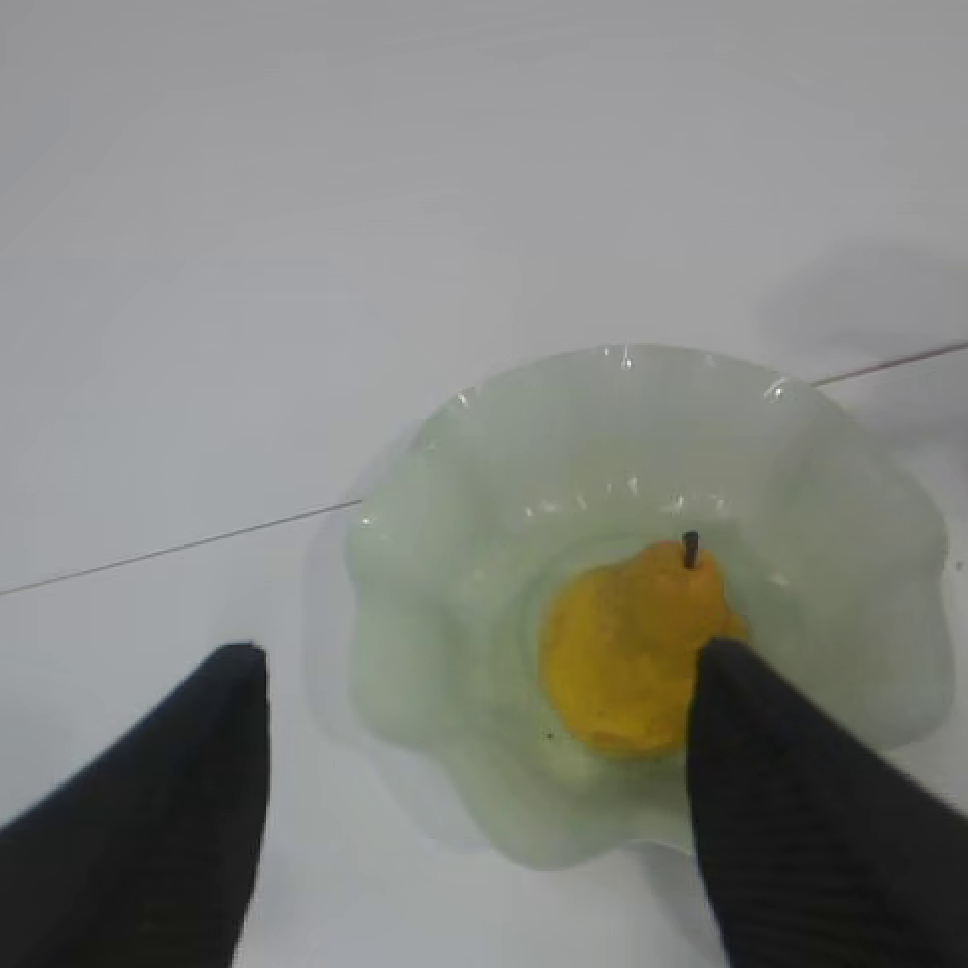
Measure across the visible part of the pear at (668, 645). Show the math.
True size ≈ 7.1 cm
Edge pixels: (548, 694), (739, 618)
Size in the image = sqrt((739 - 548)^2 + (694 - 618)^2) = 206 px
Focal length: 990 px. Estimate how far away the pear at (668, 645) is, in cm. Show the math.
Depth = focal length * true size / size in the image = 990 * 7.1 / 206 = 34.1 cm
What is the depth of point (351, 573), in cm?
38.0
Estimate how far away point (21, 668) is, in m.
0.434
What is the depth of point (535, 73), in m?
0.671
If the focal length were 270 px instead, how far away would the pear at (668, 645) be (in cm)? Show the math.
Depth = focal length * true size / size in the image = 270 * 7.1 / 206 = 9.3 cm
